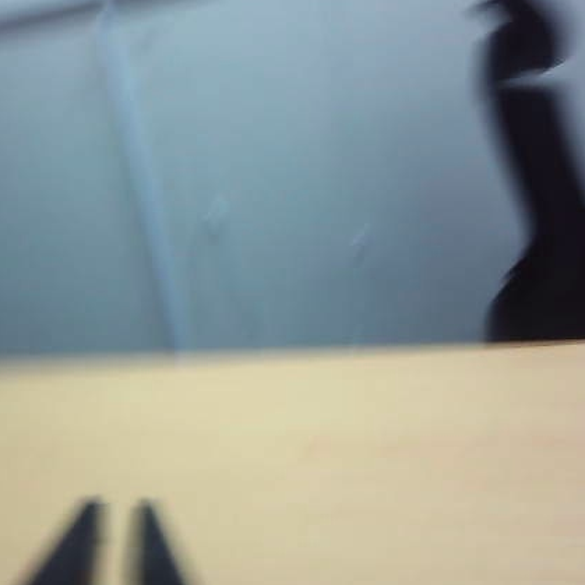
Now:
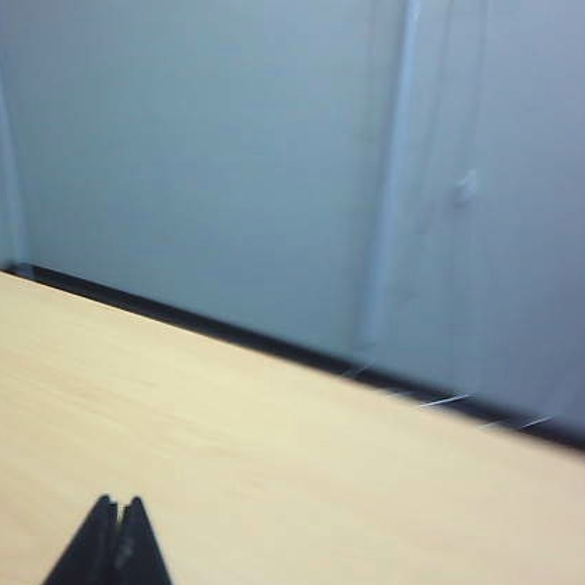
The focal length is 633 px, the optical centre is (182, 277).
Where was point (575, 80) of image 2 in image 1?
[265, 106]
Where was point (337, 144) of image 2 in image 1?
[98, 205]
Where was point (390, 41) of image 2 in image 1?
[113, 107]
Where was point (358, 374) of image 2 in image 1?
hidden
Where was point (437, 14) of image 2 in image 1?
[144, 77]
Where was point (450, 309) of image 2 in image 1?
[238, 322]
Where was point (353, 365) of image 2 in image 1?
hidden
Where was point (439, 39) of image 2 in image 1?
[152, 97]
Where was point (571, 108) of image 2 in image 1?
[270, 129]
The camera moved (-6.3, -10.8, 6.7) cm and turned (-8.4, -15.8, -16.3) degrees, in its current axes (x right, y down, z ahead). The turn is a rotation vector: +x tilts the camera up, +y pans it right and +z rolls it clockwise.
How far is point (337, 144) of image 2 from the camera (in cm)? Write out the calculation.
Same point in image 1: (98, 205)
Lens distortion: small
Without the rotation = (98, 205) rotated by (8.4, 15.8, 16.3) degrees = (310, 112)
Shift in y = 112 - 144 = -32 px
Pixels from centre = 112 - 277 = -165 px
Depth = (focal length * move down - pixels from centre * move ahead) / shift = (633 * (-10.8) - (-165) * 6.7) / (-32) = (-6836.4 - (-1105.5)) / (-32) = -5730.9 / (-32) = 179.1 cm
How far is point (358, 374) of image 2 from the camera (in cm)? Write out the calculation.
Same point in image 1: hidden, so can't triangulate
Depth ~ 203.1 cm
